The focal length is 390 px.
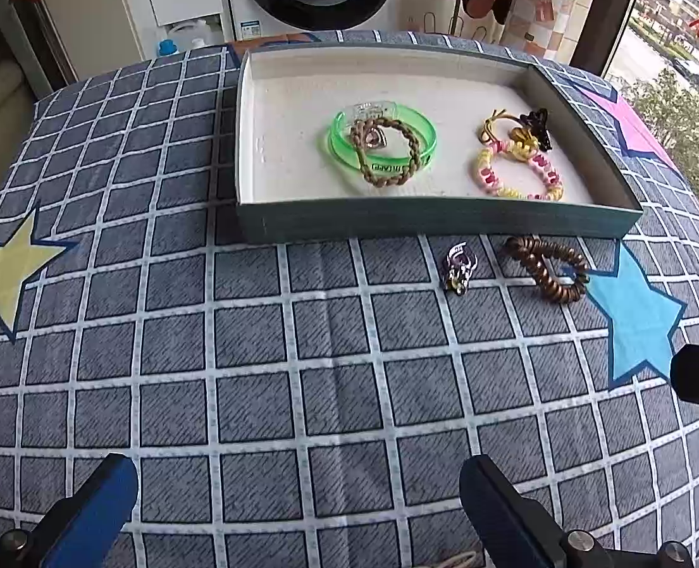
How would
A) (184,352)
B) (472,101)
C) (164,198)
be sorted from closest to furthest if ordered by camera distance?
(184,352)
(164,198)
(472,101)

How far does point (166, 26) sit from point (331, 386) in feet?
4.894

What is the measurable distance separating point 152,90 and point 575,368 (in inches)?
17.33

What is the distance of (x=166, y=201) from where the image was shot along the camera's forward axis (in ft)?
0.816

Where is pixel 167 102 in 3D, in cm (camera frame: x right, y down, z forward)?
(-16.6, -18.2, 31.9)

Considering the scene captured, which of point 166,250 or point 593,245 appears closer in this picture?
point 166,250

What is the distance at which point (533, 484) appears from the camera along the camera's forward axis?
0.168 meters

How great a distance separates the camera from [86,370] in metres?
0.183

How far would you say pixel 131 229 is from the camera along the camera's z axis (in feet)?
0.775

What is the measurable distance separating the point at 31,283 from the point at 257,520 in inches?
8.88

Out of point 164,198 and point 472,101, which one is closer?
point 164,198

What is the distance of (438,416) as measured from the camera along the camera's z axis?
7.31 inches

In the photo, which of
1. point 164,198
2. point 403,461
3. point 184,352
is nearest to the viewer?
point 403,461

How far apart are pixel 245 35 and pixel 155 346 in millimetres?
1403

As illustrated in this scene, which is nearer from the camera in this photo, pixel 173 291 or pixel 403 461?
pixel 403 461

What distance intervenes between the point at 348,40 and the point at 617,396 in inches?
16.79

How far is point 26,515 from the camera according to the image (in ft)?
0.434

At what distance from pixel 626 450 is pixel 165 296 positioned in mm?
297

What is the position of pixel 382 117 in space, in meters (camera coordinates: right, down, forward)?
(0.026, -0.120, 0.263)

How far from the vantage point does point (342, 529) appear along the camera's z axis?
15.4cm

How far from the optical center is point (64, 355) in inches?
7.33

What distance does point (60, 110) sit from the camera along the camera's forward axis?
32.6cm

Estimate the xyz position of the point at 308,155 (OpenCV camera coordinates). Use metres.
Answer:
(-0.027, -0.094, 0.273)
